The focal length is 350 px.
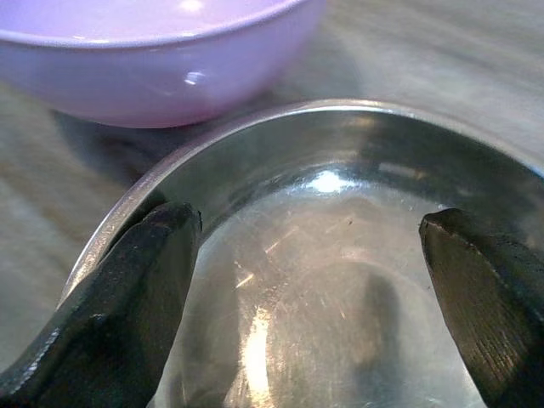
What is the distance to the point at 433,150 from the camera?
0.128m

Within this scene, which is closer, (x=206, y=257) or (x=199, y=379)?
(x=199, y=379)

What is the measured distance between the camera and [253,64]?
0.375 ft

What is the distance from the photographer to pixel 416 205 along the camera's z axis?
133mm

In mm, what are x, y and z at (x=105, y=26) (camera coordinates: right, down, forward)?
(-81, -85, 169)

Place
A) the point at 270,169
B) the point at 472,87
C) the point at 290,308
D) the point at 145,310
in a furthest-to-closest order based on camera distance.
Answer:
the point at 472,87
the point at 270,169
the point at 290,308
the point at 145,310

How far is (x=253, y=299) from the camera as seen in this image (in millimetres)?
110

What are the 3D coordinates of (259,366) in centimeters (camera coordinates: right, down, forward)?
(-0.4, 5.0, 10.2)

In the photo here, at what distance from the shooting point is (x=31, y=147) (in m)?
0.135

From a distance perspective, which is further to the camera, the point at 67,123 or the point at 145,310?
the point at 67,123

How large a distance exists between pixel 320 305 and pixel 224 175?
5.6cm

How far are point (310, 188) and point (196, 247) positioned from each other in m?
0.054

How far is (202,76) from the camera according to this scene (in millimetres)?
104

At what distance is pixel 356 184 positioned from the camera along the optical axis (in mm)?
137

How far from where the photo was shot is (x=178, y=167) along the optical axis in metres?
0.109

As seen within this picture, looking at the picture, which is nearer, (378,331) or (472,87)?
(378,331)

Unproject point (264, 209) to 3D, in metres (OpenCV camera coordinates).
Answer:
(-0.003, 0.004, 0.131)

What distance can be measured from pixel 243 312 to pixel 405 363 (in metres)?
0.053

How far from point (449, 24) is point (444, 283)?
18.1 cm

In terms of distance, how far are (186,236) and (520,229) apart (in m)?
0.115

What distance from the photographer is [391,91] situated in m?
0.169

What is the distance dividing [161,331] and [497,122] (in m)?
0.173

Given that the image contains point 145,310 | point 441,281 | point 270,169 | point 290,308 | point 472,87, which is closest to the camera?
point 145,310
